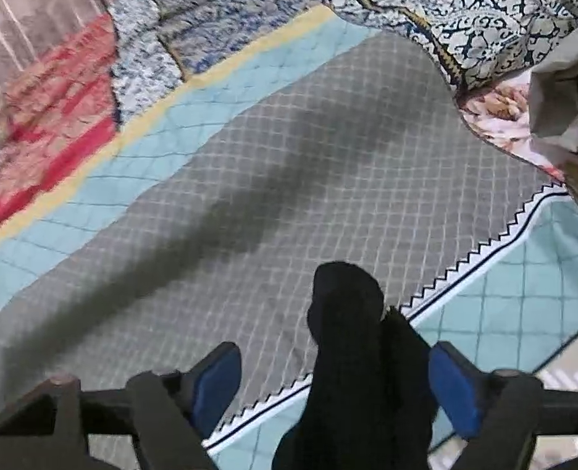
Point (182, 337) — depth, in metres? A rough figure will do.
About 0.32 metres
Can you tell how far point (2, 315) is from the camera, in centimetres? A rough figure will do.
About 34 centimetres
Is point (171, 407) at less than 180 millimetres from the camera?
Yep
